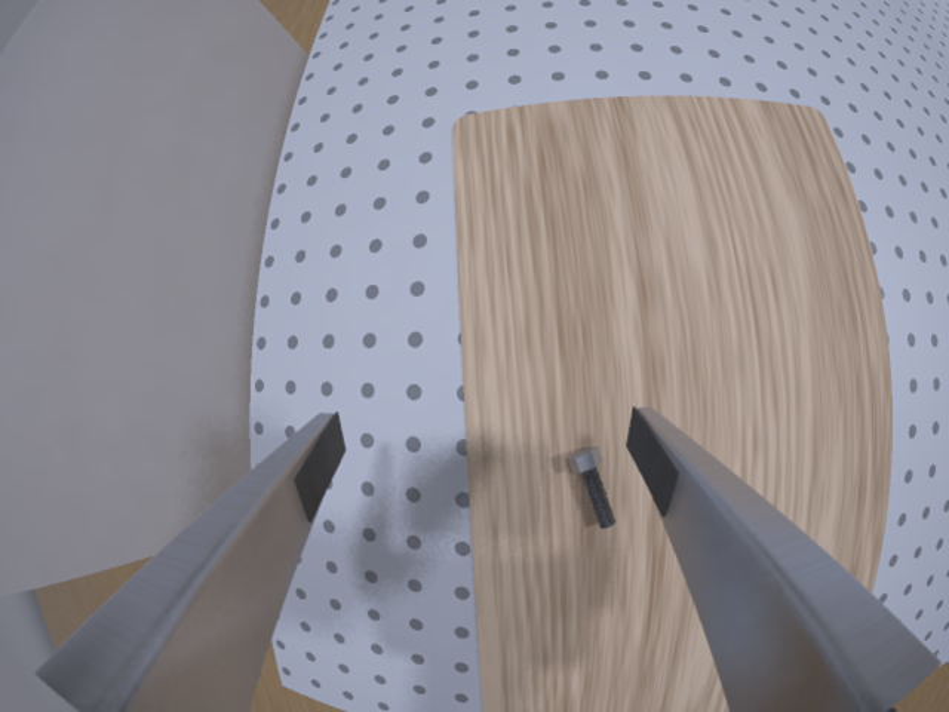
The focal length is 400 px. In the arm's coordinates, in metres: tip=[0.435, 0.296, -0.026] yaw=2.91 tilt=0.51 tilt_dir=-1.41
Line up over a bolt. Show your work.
Bolt: at (593, 484)
Where the gripper would land: (517, 416)
Gap right in the image ≈ 0.035 m
Gap up in the image ≈ -0.030 m
Image right, in the arm's axes = (cos(yaw), sin(yaw)) = (cos(2.91), sin(2.91)) = (-0.973, 0.230)
Image up, in the arm's axes = (-sin(yaw), cos(yaw)) = (-0.230, -0.973)
Move = gap right * image right + gap up * image up = 0.035 * (-0.973, 0.230) + (-0.030) * (-0.230, -0.973) = (-0.027, 0.037) m
New position = tip + move = (0.435, 0.296) + (-0.027, 0.037) = (0.408, 0.333) m
Distance to move = sqrt((-0.027)^2 + 0.037^2) = 0.046 m
Lined up already (within 0.02 m)? 0.046 >= 0.02, so no
